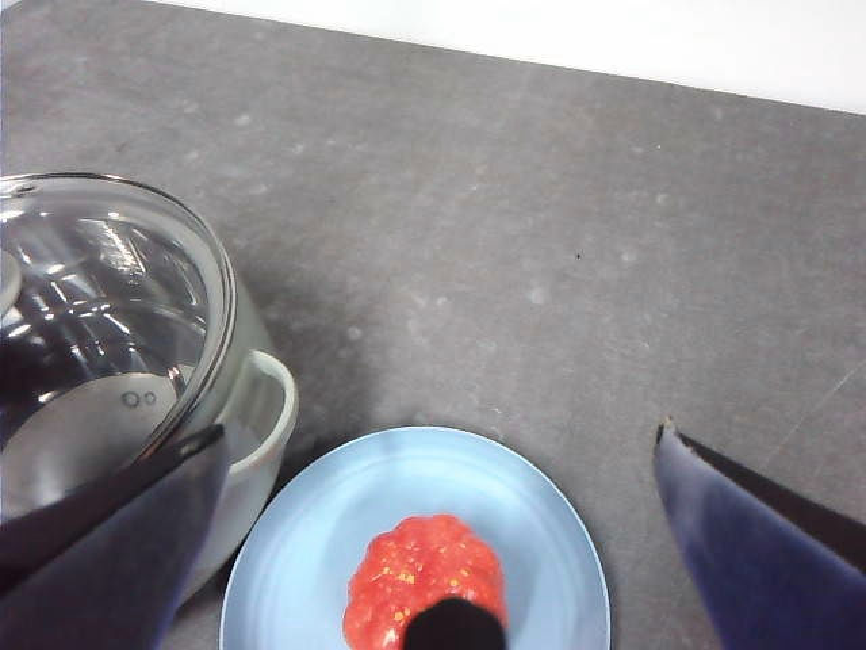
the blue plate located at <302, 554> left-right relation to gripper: left
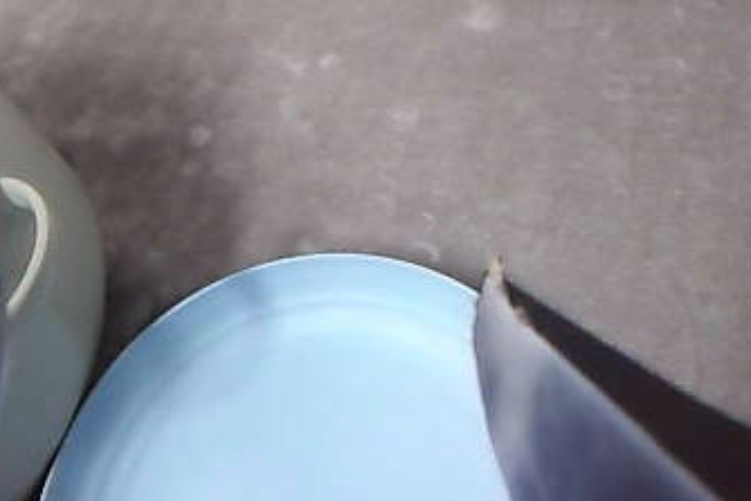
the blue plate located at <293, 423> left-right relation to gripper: right
